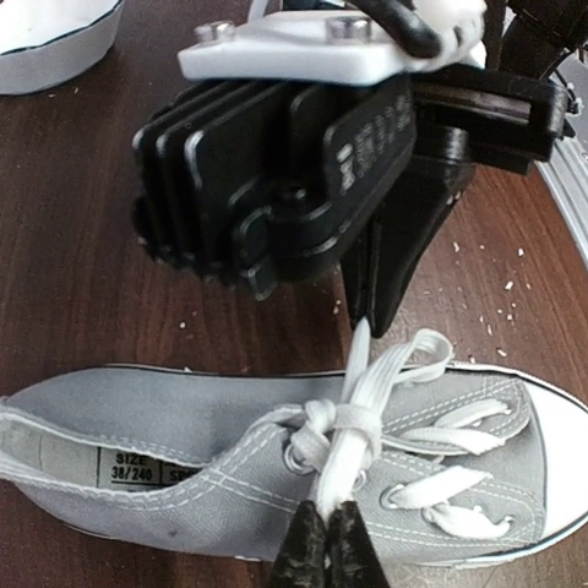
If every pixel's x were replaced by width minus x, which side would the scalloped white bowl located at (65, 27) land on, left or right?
right
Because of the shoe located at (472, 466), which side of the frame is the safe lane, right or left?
left
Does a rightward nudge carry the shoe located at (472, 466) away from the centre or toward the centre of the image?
away from the centre
